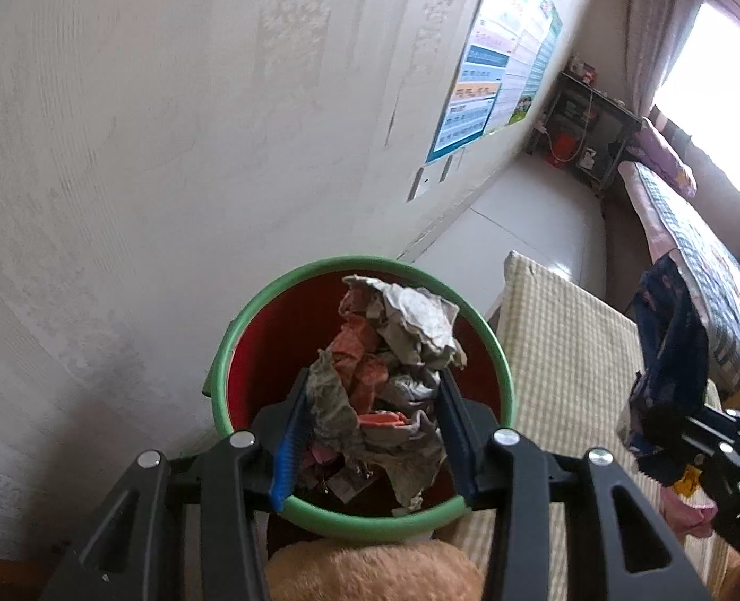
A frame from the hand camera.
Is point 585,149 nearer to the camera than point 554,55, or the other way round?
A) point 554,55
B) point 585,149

A

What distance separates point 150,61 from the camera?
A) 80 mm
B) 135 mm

B

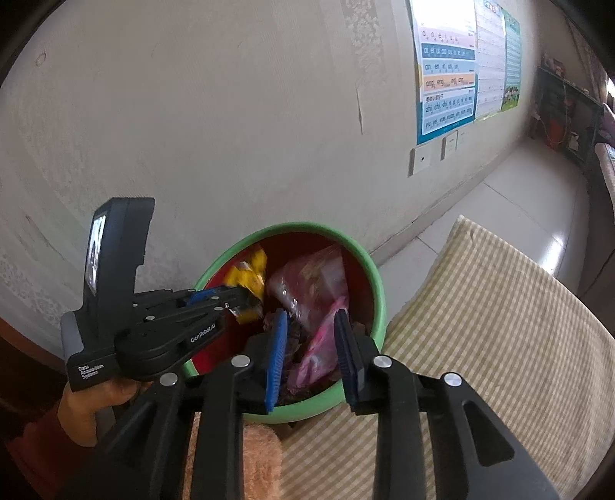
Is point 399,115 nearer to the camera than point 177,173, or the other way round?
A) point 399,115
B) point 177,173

B

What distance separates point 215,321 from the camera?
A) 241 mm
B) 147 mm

B

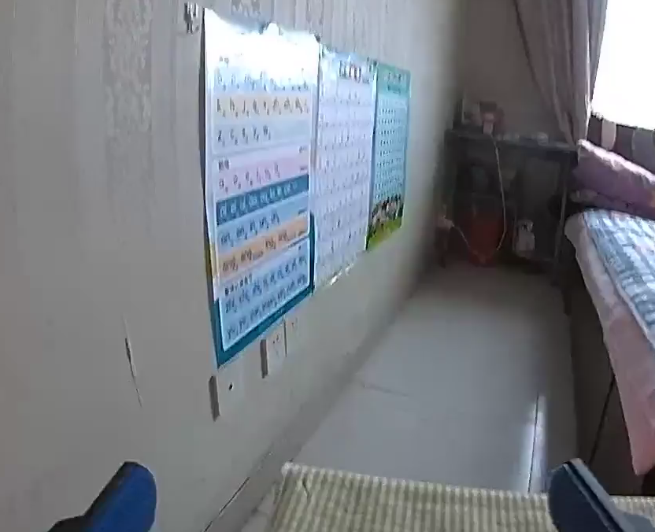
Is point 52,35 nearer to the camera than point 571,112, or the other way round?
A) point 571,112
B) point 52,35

B

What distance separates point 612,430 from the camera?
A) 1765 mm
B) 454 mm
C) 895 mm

C

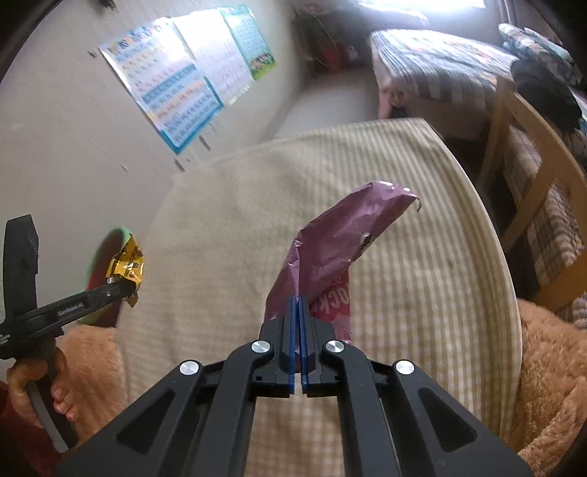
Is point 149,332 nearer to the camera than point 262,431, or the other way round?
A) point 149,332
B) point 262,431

B

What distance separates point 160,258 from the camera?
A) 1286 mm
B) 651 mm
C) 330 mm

C

